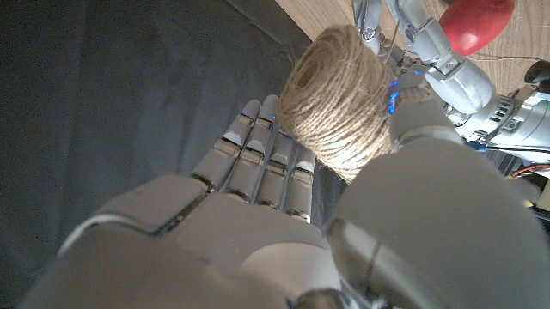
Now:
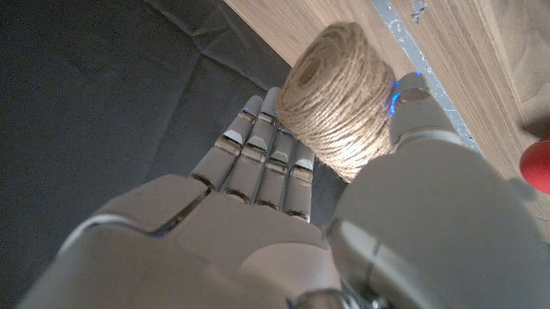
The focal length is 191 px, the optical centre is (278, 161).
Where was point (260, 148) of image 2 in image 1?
moved
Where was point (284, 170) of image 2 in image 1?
moved
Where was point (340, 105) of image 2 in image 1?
moved
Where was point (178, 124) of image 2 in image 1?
[99, 25]
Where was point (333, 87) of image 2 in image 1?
moved
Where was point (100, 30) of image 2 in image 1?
out of view
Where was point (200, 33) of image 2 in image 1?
out of view
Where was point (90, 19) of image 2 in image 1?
out of view
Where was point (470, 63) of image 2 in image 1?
out of view
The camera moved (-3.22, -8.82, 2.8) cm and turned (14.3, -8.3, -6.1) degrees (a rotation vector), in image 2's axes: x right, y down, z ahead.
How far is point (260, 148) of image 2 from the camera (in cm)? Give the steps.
Match in image 1: it moved, so can't triangulate
Depth by eye ≈ 11.3 cm
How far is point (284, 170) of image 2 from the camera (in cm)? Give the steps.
Match in image 1: it moved, so can't triangulate
Depth by eye ≈ 11.5 cm
